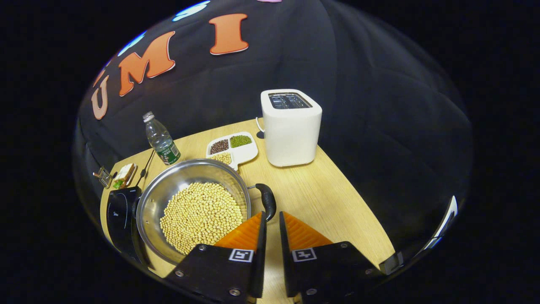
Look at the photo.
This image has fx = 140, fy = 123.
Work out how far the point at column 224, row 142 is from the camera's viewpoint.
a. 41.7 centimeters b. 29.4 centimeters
a. 41.7 centimeters
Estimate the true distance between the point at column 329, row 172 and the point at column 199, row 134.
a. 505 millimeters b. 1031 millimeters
a. 505 millimeters
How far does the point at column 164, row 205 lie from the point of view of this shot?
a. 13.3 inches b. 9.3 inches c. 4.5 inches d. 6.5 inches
b. 9.3 inches
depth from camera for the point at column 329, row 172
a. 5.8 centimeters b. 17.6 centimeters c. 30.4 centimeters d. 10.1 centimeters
c. 30.4 centimeters
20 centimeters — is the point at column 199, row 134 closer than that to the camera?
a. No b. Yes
a. No
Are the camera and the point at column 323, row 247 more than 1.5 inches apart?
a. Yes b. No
a. Yes
